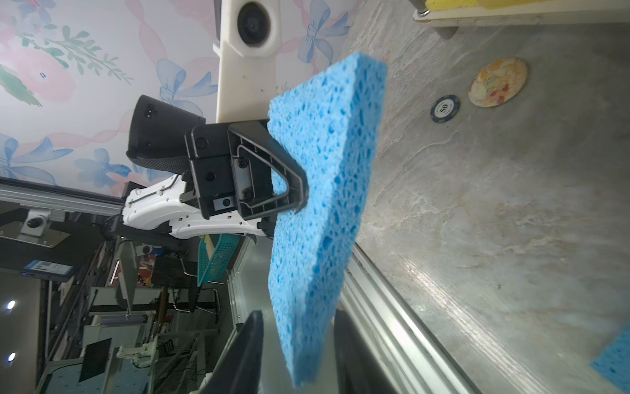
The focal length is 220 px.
If a grayscale depth render shows close things white and distant things black, which would be whiter, the sponge seen at (324, 187) or the round patterned disc seen at (497, 81)?
Options: the sponge | the round patterned disc
the sponge

Suppose the round patterned disc seen at (497, 81) is dragged straight away from the sponge seen at (324, 187). Which way does it move in the camera's view, right or left?
Options: left | right
right

If a wiper moved rightward across the whole photo, which would it pass later, the sponge seen at (324, 187) or the poker chip seen at (445, 108)?
Options: the sponge | the poker chip
the poker chip

Is the horizontal gap from the round patterned disc seen at (497, 81) to the right edge bigger than half the image width?
Options: yes | no
no

Would nudging the camera leftward bring the poker chip seen at (445, 108) closer to the middle of the view?
Options: no | yes
no

